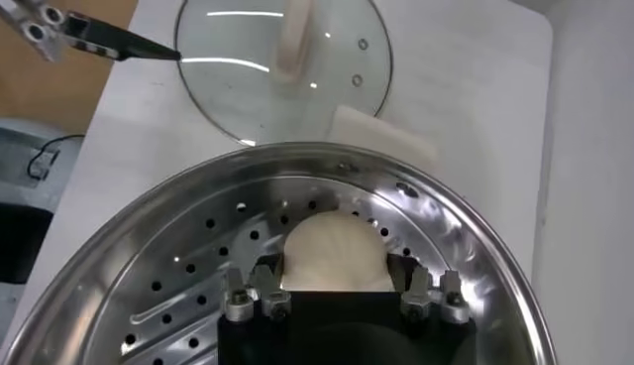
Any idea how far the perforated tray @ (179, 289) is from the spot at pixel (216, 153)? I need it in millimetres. About 183 millimetres apart.
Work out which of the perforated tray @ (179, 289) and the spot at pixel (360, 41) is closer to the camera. The closer one is the perforated tray @ (179, 289).
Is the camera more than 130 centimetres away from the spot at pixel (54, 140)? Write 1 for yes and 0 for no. 0
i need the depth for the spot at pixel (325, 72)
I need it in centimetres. It's roughly 42 centimetres from the lens.
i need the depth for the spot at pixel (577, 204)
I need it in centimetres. It's about 42 centimetres away.
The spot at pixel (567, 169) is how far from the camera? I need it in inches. The spot at pixel (567, 169) sits about 17 inches away.
